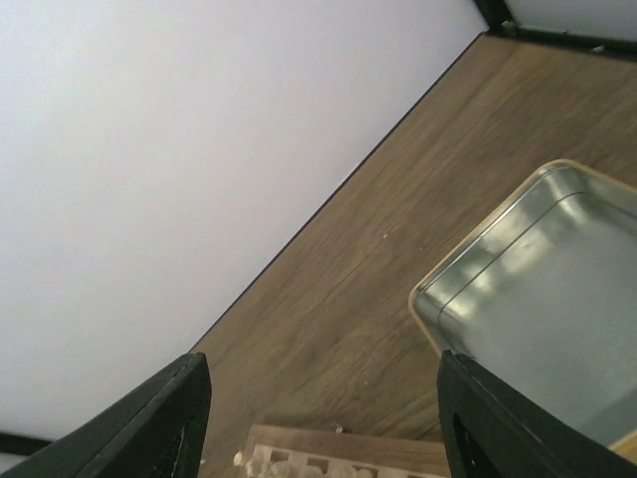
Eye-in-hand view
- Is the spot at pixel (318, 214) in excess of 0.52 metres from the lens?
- Yes
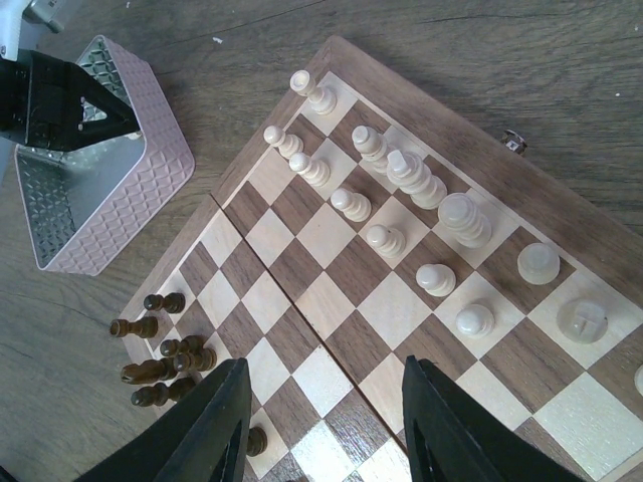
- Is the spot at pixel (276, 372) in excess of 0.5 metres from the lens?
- No
